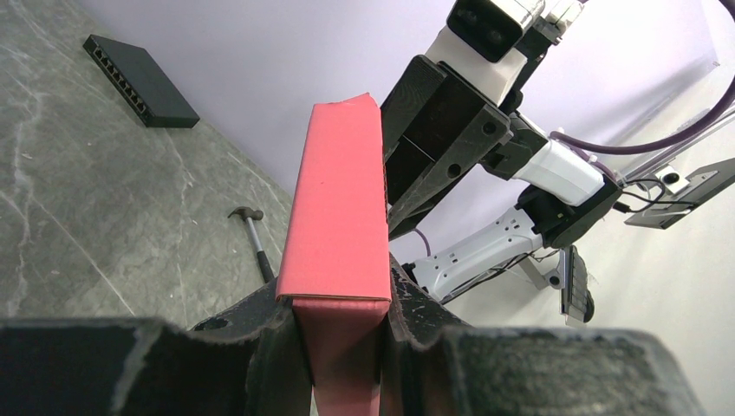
- Camera distance of the spot at pixel column 287, row 126?
(A) 77.3 centimetres
(B) 410.9 centimetres
(C) 134.9 centimetres
(D) 235.4 centimetres
- A
- How far into the scene is the spot at pixel column 543, row 315, counting from the camera?
(A) 63.8 centimetres
(B) 128.4 centimetres
- B
- What's the range from the camera to the spot at pixel column 561, row 113?
(A) 81.2 centimetres
(B) 20.5 centimetres
(C) 40.8 centimetres
- A
- How far is the spot at pixel column 220, row 160 away from the spot at pixel column 561, row 113?
(A) 200.4 centimetres
(B) 141.8 centimetres
(C) 71.1 centimetres
(D) 100.4 centimetres
- C
